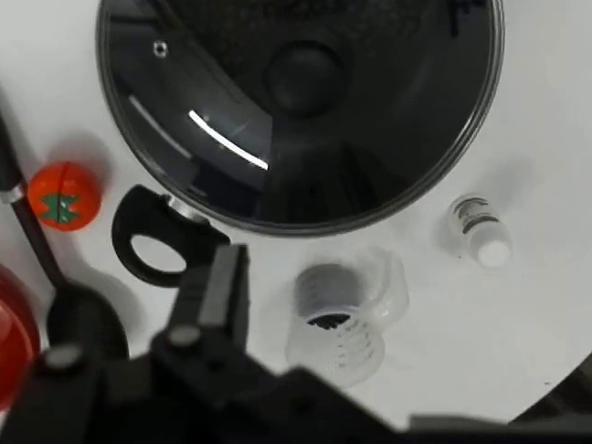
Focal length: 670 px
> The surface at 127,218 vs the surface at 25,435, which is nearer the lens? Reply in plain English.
It's the surface at 25,435.
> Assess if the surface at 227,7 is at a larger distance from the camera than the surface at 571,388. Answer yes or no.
no
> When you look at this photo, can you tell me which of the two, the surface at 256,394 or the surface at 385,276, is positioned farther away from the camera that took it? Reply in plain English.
That's the surface at 385,276.
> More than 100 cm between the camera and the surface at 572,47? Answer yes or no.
no
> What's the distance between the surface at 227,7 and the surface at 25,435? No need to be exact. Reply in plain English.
Roughly 45 cm.
